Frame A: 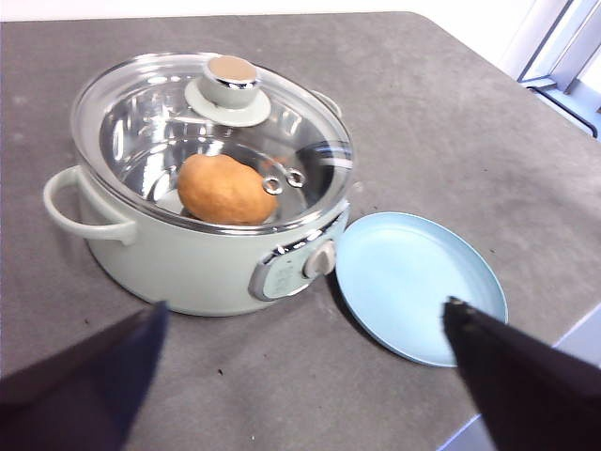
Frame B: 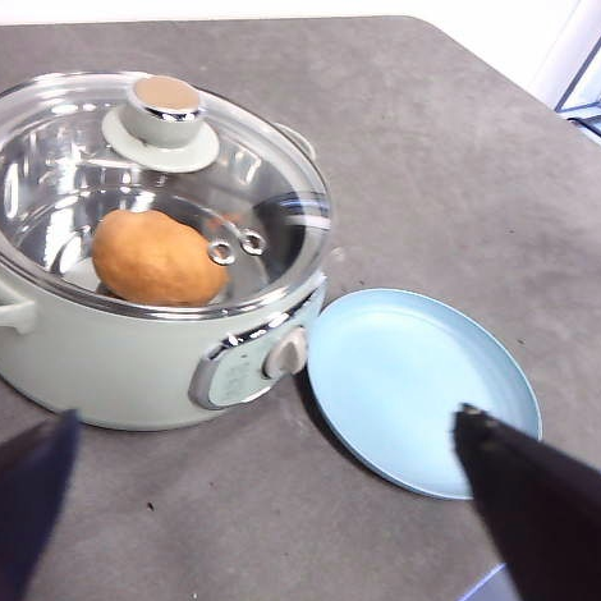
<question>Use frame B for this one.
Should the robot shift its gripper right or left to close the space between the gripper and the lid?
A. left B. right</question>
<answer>A</answer>
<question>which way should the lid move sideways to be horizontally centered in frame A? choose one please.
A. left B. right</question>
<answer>B</answer>
